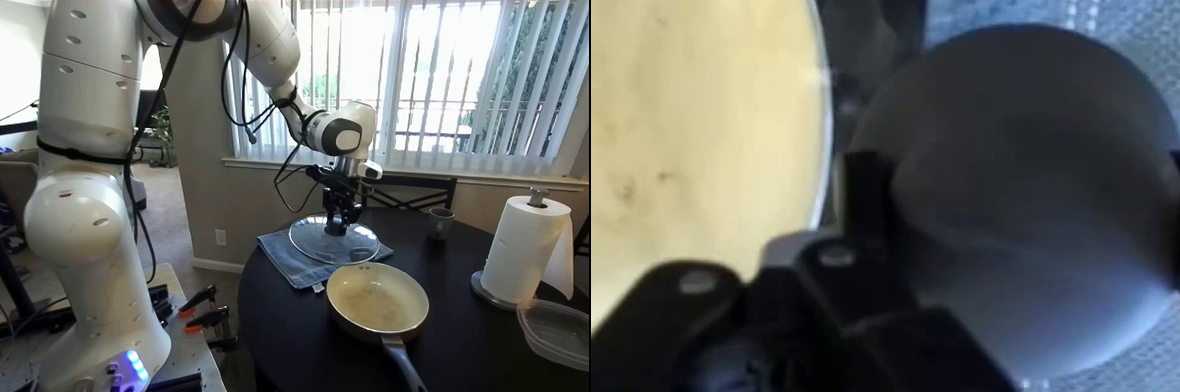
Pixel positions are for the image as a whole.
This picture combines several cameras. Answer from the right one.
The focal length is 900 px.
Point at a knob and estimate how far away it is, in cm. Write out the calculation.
Pixel: (1023, 92)
Edge pixels: (972, 31), (1108, 359)
Size in pixels = √((1108 − 972)² + (359 − 31)²) = 355 px
Real size ≈ 6.2 cm
Depth = focal length × real size ÷ size in pixels = 900 × 6.2 ÷ 355 = 15.7 cm
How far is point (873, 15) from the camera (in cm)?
34.6
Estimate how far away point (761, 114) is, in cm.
32.5
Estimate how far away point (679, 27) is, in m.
0.340
